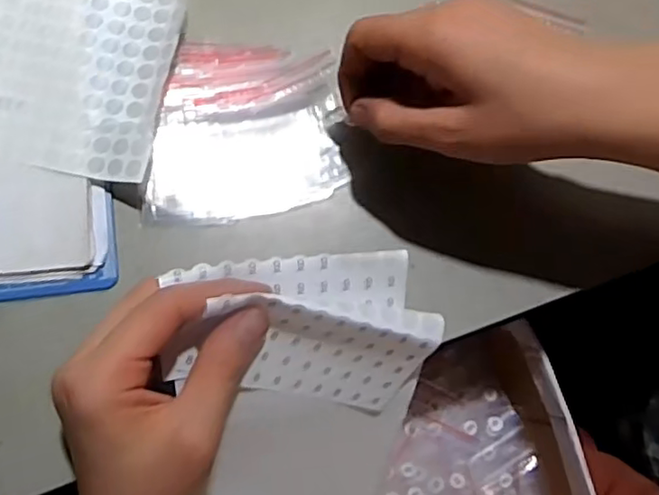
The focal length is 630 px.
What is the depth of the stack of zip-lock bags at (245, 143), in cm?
35.1
